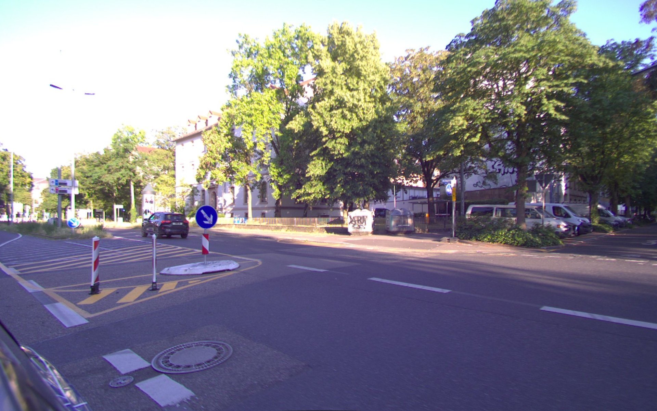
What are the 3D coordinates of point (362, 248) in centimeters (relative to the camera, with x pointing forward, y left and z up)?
(1763, -203, -222)

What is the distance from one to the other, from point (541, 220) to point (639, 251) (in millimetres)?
3943

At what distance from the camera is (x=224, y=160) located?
1423 inches

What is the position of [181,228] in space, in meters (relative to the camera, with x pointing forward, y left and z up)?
(20.01, 8.29, -1.38)

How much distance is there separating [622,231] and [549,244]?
75.6 feet

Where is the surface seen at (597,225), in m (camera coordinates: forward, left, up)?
(27.91, -22.43, -1.71)

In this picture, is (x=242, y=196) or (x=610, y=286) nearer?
(x=610, y=286)

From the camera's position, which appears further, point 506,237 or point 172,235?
point 172,235

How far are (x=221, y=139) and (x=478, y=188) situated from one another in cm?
2984

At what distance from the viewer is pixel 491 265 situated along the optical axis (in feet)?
34.1

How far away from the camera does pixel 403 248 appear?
16.7 m

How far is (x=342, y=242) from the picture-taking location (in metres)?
20.1

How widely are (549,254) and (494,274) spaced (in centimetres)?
689

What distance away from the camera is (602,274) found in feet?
28.7

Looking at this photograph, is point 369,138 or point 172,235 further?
point 369,138

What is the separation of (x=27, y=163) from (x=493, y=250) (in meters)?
60.7

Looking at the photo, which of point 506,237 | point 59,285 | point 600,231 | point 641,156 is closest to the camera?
point 59,285

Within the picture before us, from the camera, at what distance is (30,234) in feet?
87.9

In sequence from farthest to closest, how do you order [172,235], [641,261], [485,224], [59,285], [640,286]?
[172,235] → [485,224] → [641,261] → [59,285] → [640,286]

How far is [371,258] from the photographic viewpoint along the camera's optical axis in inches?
504

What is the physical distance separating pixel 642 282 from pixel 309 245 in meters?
14.7

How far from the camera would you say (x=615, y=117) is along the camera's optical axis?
13.8m

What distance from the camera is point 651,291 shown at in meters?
6.46
